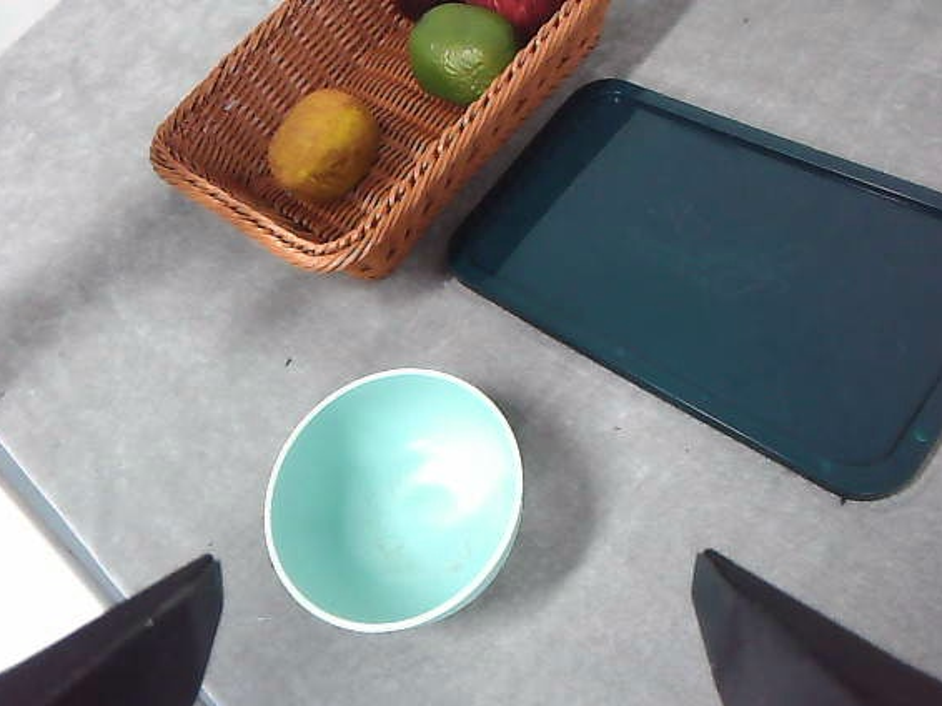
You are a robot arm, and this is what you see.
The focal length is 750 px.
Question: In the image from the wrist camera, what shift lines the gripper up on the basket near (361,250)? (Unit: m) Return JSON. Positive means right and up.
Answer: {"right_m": -0.050, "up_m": 0.002}

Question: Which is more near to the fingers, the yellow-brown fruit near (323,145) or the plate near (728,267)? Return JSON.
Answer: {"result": "plate"}

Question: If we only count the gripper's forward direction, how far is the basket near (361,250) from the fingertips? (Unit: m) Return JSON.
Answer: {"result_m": 0.287}

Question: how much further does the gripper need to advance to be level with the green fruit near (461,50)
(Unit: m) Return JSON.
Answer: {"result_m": 0.378}

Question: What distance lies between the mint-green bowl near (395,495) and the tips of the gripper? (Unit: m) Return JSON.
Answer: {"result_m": 0.268}

